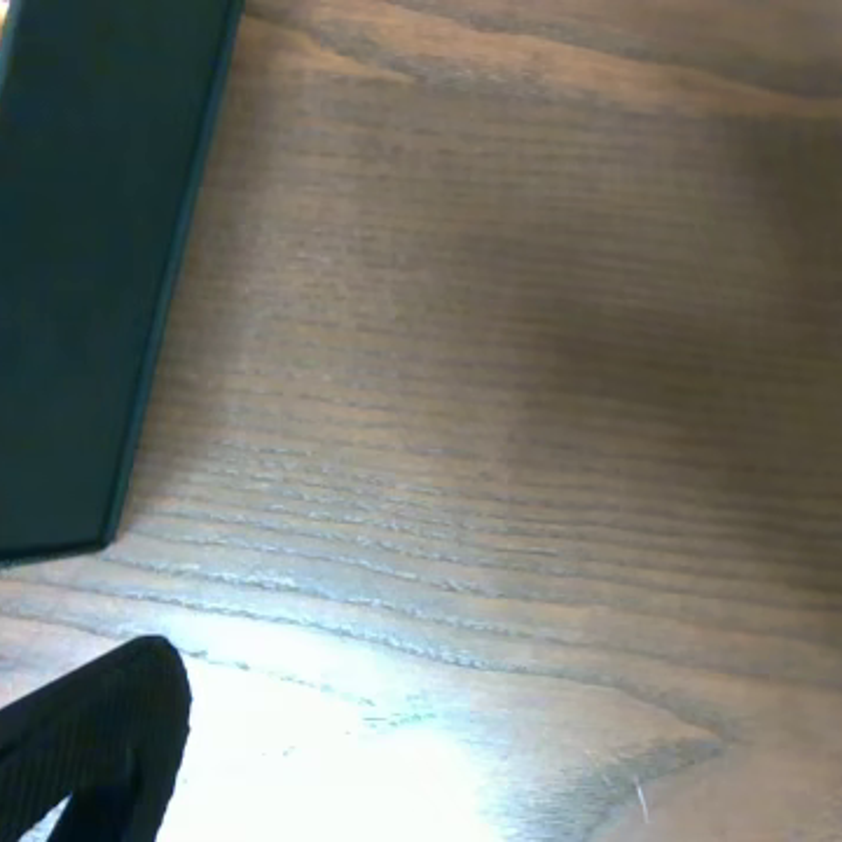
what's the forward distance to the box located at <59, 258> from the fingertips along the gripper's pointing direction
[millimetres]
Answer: 97mm
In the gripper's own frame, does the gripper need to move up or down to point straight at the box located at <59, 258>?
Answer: up
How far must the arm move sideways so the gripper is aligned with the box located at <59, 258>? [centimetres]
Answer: 10.9cm left
